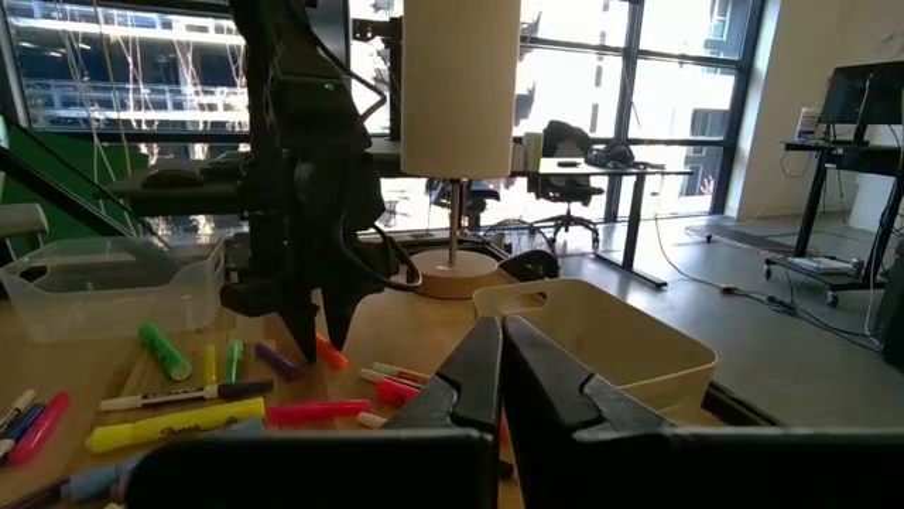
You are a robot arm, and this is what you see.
Query: In the photo, is the blue marker at (14, 436) further right or further left than the green marker at (177, 366)?
Result: left
Query: The purple marker at (274, 359) won't move. To reach it, does the blue marker at (14, 436) go up or down in the image?
Result: up
Query: Direction check: does moving the purple marker at (274, 359) to the blue marker at (14, 436) mean going left or right in the image?
Result: left
